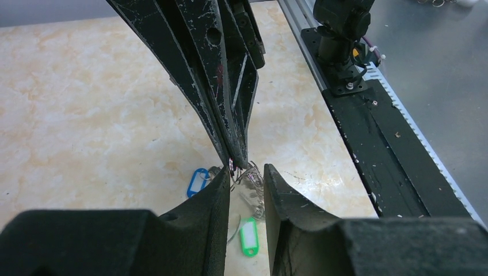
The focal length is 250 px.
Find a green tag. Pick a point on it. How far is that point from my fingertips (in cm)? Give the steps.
Where the fingertips would meet: pixel (247, 170), depth ≈ 14.9 cm
Green tag: pixel (250, 241), depth ≈ 31.3 cm
Forward = object depth - fingertip depth = 31.3 - 14.9 = 16.4 cm
Right of the fingertips ≈ 0.3 cm
Down from the fingertips ≈ 11.2 cm
Distance = √(forward² + right² + down²) = √(16.4² + 0.3² + 11.2²) = 19.9 cm
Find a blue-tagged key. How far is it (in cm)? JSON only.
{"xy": [200, 177], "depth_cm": 36.7}
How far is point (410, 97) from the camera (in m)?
0.454
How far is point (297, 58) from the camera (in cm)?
51.4
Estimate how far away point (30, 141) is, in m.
0.402
